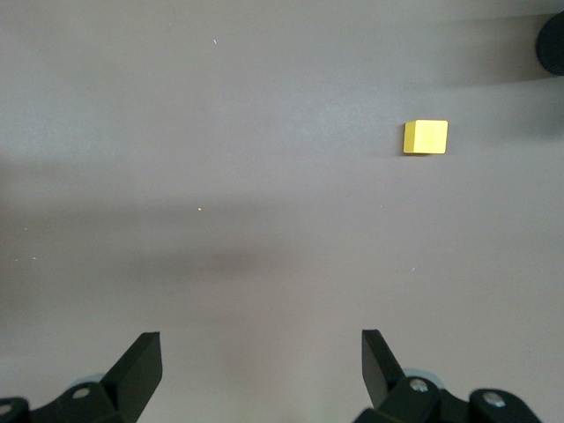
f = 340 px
Q: Does the yellow cube measure wider than 2.7 cm across?
A: Yep.
Q: What's the depth of the yellow cube in this frame? Round it.
A: Around 52 cm.
